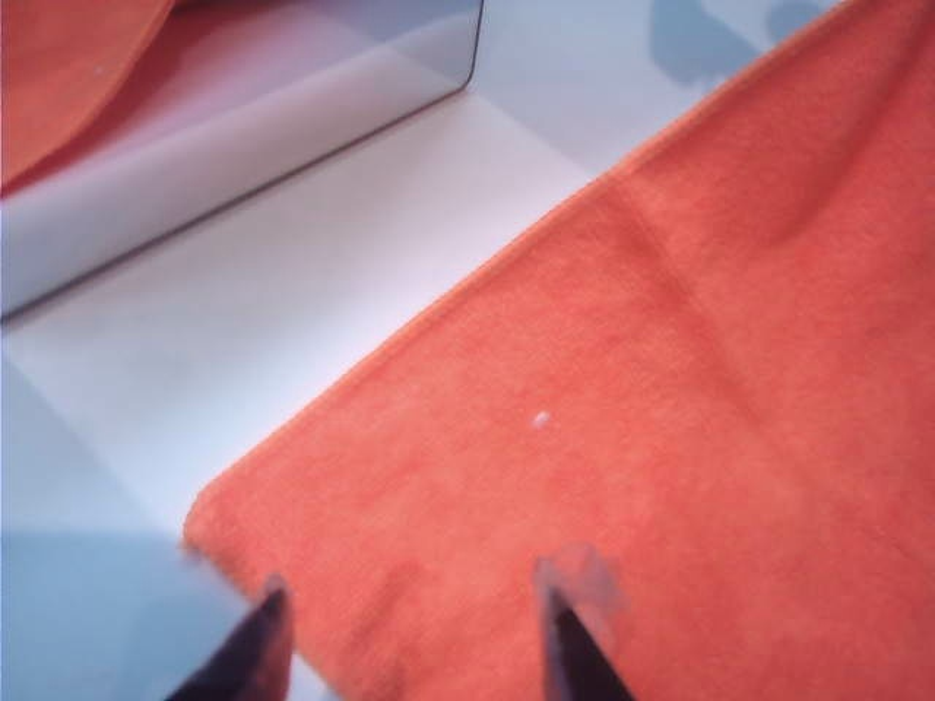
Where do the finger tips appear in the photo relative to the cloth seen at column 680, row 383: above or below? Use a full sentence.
In the photo, the finger tips are below the cloth seen at column 680, row 383.

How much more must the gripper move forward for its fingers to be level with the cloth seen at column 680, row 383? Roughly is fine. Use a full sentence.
Ignoring sideways offset, the cloth seen at column 680, row 383 is ahead of the fingertips along the approach axis by 5 inches.

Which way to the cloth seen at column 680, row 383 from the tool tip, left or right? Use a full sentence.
Aligning the TCP with the cloth seen at column 680, row 383 requires a shift to the right.

